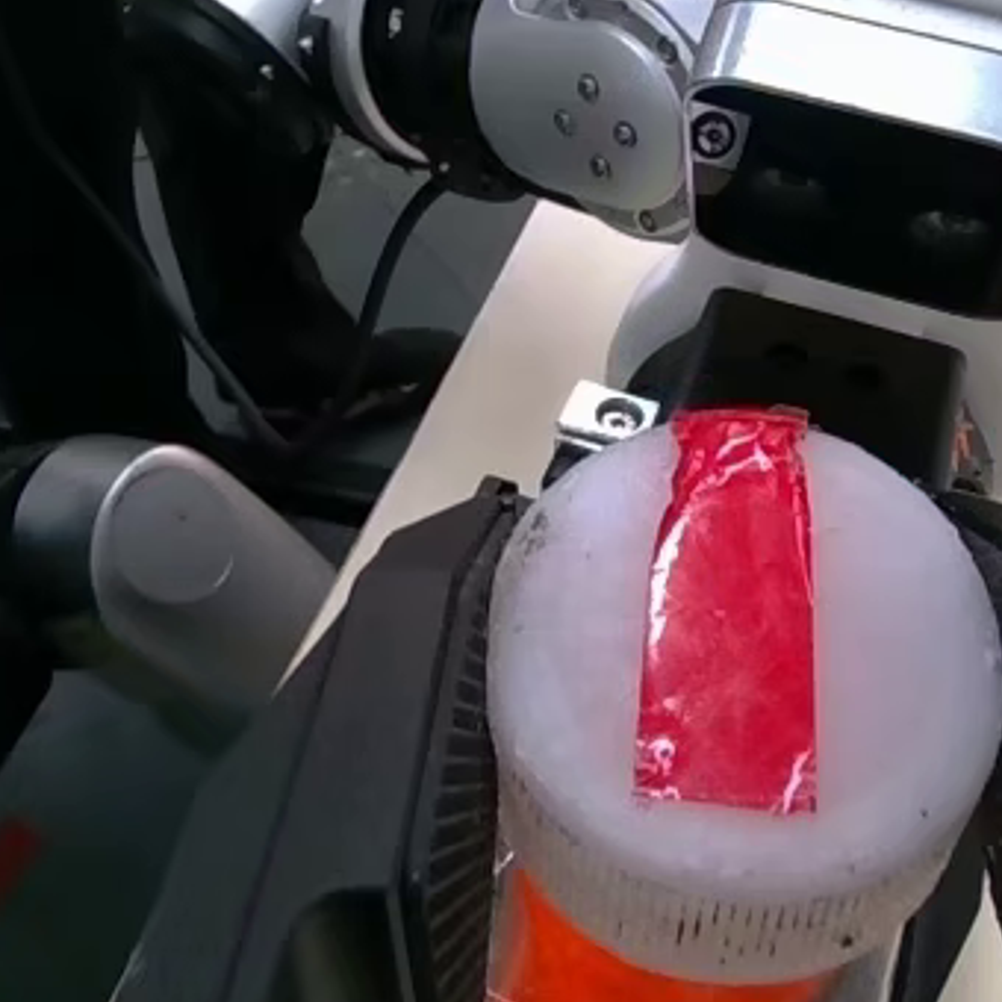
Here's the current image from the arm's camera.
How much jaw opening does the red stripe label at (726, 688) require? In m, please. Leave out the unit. 0.011
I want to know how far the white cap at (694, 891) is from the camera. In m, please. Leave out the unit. 0.070
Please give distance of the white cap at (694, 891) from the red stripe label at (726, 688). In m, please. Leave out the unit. 0.013
